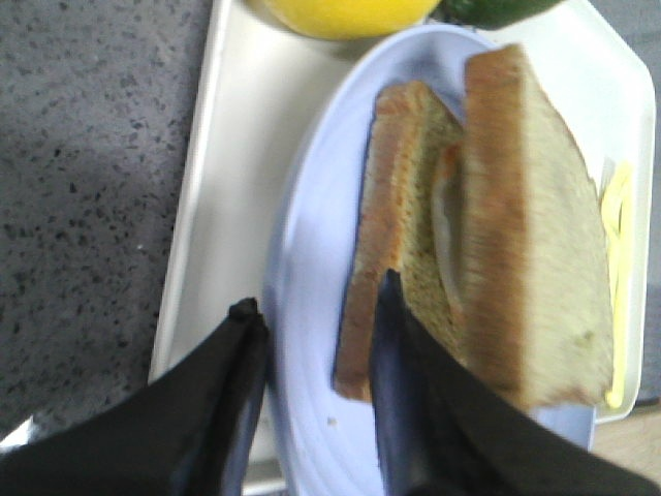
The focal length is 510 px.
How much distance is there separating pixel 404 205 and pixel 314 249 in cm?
3.4

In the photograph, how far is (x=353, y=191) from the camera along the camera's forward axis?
18.8 centimetres

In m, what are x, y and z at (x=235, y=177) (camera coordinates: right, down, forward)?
(-0.033, -0.016, 0.175)

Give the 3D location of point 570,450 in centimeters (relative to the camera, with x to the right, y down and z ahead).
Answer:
(3.2, 3.0, 6.8)

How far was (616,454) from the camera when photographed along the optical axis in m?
0.359

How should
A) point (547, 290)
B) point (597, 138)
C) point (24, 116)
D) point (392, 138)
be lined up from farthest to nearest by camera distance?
point (597, 138) → point (392, 138) → point (547, 290) → point (24, 116)

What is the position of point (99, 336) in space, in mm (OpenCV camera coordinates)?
(-67, 32, 147)

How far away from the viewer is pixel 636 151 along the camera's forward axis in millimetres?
408

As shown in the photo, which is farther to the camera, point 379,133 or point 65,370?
point 379,133

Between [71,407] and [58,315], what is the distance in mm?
26

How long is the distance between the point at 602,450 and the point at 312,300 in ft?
0.936

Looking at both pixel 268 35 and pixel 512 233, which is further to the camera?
pixel 268 35

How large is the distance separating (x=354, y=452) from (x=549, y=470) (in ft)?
0.438

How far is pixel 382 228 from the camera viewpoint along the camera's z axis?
0.567 ft

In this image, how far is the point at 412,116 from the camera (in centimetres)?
17.6

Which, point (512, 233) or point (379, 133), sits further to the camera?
point (379, 133)

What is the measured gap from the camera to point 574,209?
190 millimetres

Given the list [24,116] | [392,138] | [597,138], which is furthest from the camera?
[597,138]

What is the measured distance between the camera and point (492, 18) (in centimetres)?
22.6

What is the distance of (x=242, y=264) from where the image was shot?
6.96 inches

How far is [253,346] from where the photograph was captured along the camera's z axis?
0.348ft

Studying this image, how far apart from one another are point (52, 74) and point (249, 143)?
6.2cm

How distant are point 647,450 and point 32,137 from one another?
0.465 metres
